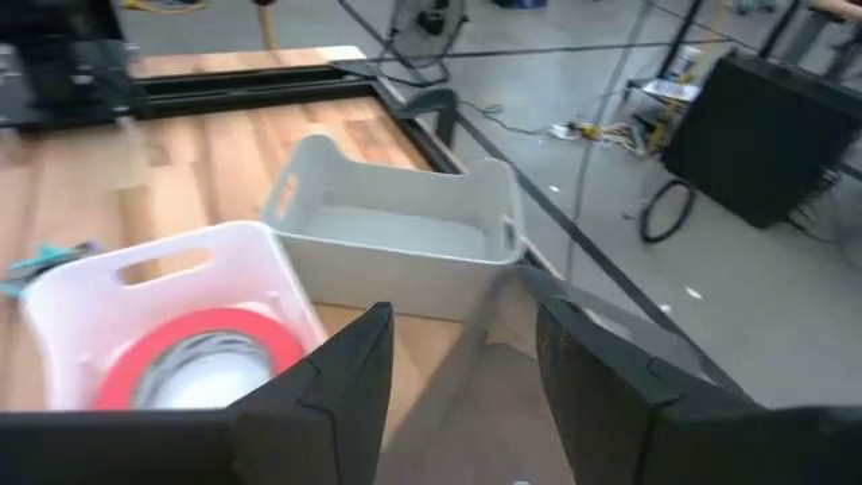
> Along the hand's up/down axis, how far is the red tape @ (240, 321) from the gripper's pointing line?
Down by 10.2 cm
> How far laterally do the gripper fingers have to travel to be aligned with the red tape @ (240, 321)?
Left by 14.3 cm
